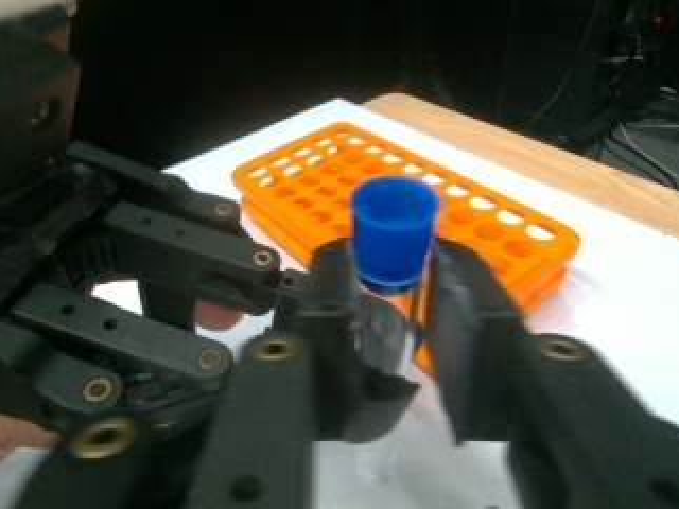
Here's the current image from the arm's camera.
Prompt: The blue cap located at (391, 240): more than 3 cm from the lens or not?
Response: Yes

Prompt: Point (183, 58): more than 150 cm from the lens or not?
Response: No

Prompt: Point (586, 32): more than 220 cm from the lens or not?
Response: No

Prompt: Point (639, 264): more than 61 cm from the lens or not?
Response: No

